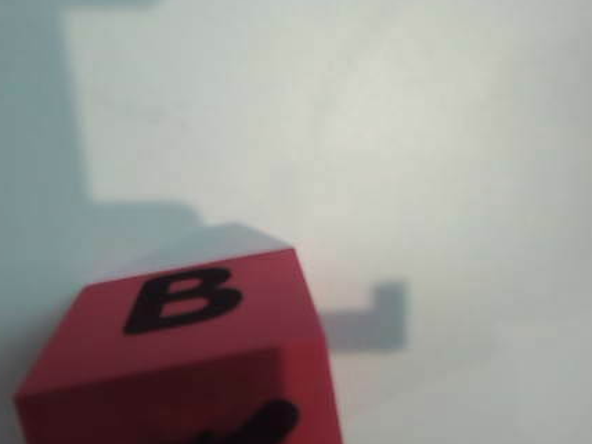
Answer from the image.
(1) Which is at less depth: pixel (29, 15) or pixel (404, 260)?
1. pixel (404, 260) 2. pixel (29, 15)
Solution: 2. pixel (29, 15)
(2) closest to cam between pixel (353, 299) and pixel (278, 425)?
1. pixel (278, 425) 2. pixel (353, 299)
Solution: 1. pixel (278, 425)
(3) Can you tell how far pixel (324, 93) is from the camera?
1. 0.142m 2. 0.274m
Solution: 1. 0.142m
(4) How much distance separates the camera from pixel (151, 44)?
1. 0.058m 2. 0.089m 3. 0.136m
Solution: 3. 0.136m
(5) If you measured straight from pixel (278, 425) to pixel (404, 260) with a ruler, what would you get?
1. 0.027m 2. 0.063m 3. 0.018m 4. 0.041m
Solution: 2. 0.063m
